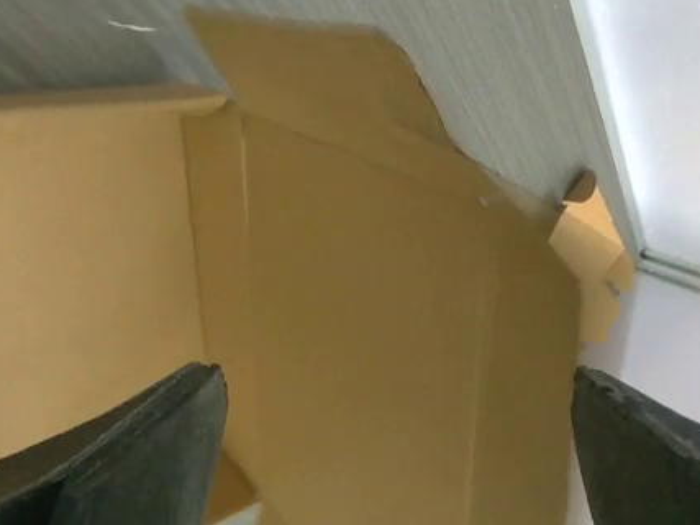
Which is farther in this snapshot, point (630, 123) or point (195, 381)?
point (630, 123)

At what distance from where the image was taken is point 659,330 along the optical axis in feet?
2.820

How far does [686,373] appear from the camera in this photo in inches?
31.90

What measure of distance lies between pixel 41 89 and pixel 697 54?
1.811ft

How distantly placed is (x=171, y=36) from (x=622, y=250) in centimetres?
64.1

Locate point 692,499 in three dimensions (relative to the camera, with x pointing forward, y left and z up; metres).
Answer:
(0.080, -0.046, -0.032)

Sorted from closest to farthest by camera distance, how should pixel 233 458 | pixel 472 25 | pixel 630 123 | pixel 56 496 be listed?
1. pixel 56 496
2. pixel 233 458
3. pixel 472 25
4. pixel 630 123

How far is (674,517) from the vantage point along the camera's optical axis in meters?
0.086

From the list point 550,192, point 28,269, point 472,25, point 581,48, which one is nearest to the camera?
point 28,269

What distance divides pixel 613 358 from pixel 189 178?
2.264 feet

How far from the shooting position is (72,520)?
0.270ft

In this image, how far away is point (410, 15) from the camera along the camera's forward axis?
476mm

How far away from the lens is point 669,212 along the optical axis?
807 mm

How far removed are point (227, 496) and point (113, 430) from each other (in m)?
0.338

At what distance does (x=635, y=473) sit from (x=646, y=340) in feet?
2.782

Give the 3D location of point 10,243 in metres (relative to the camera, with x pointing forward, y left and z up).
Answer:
(0.352, 0.175, 0.009)

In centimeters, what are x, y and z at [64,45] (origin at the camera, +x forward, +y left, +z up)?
(34.1, 14.1, 10.8)

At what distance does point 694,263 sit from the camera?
2.832 feet

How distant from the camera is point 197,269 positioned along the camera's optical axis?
0.422 m

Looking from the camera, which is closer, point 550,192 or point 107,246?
point 107,246

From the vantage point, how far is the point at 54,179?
14.03 inches

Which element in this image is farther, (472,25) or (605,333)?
(605,333)

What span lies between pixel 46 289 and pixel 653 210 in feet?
2.427
